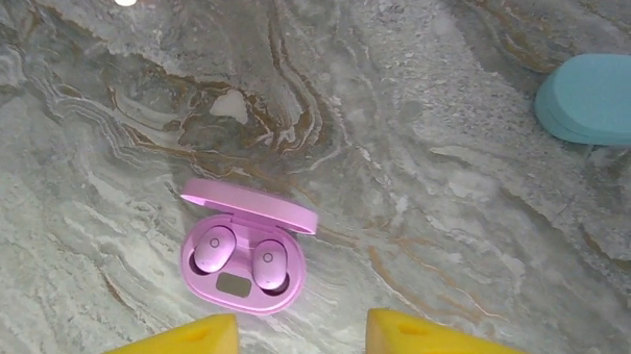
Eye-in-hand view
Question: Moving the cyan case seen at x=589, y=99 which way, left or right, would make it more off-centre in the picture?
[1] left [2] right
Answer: [2] right

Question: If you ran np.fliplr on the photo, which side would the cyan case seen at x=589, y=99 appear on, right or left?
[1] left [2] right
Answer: [1] left

